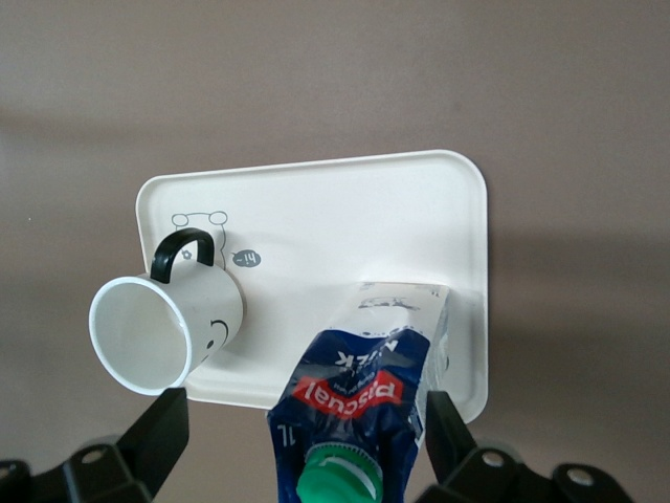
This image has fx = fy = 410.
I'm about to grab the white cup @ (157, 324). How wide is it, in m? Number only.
0.080
